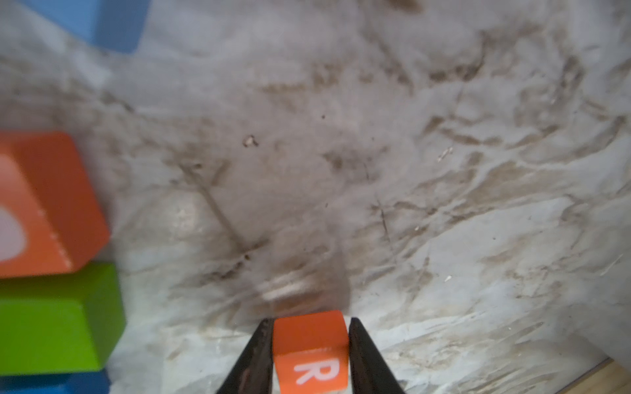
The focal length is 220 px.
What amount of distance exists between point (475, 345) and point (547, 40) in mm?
149

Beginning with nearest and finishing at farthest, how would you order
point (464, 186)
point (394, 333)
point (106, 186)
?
point (106, 186)
point (464, 186)
point (394, 333)

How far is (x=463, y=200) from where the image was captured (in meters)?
0.09

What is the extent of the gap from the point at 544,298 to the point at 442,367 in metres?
0.07

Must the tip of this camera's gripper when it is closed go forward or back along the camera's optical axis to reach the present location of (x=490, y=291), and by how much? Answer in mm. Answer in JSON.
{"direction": "forward", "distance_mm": 20}

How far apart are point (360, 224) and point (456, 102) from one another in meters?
0.05

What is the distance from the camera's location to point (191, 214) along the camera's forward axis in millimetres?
68

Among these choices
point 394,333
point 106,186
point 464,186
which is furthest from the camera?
point 394,333

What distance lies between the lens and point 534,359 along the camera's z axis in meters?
0.16

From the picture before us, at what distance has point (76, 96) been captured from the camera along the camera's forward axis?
2.01 inches

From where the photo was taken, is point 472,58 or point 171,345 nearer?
point 472,58

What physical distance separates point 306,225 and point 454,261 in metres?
0.07

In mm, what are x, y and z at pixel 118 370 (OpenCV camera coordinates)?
(-79, 63, 90)

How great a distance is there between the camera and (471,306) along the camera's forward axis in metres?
0.12

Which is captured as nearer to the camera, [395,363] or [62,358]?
[62,358]

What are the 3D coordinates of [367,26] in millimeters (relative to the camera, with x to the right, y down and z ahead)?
(14, -42, 56)

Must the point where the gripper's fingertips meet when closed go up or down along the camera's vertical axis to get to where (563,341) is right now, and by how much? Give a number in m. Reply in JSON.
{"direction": "down", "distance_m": 0.041}

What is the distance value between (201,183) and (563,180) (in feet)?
0.45

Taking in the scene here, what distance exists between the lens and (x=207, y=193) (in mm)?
66

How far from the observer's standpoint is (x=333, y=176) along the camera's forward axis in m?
0.07

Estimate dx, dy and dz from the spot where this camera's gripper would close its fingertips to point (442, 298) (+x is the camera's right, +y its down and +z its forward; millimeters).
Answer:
(65, -7, 14)

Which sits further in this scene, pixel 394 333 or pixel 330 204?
pixel 394 333

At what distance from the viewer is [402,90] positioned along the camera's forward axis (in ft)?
0.21

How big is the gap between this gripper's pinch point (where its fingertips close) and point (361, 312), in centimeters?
2.4

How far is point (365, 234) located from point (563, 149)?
81 millimetres

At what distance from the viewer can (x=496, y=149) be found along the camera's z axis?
0.08m

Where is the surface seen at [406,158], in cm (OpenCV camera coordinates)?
(3.2, -1.5, 7.4)
